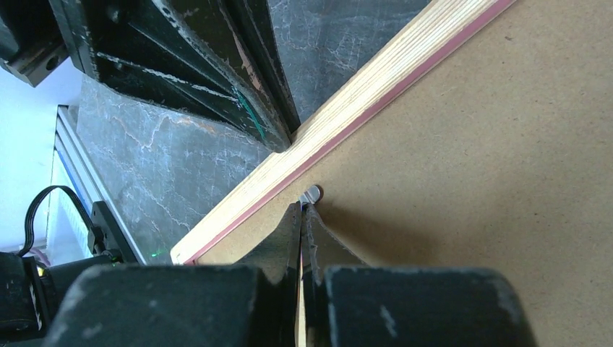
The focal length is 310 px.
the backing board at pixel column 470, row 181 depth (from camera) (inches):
4
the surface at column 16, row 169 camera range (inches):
19
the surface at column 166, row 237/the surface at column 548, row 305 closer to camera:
surface at column 548, row 305
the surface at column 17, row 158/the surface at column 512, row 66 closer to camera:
surface at column 512, row 66
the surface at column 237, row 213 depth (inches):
7
